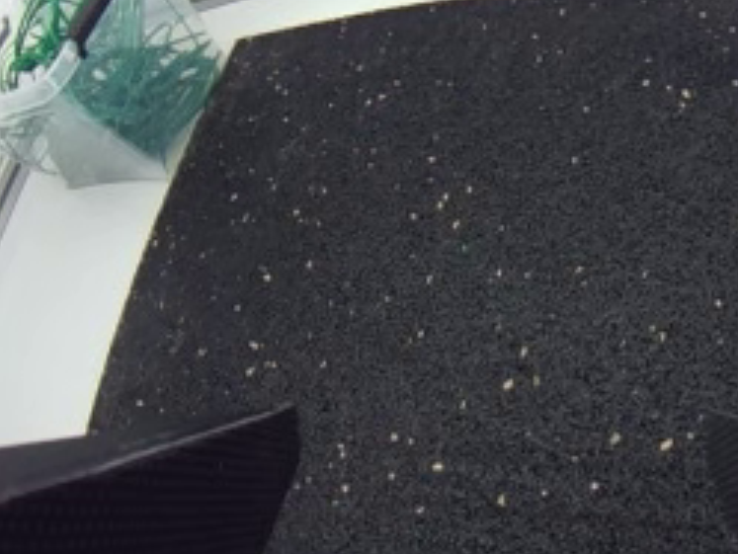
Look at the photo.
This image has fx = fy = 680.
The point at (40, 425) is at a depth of 572 millimeters.
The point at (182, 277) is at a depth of 527 millimeters.
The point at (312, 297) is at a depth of 449 millimeters.
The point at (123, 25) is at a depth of 526 millimeters.
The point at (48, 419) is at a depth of 567 millimeters.
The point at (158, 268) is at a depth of 547 millimeters.
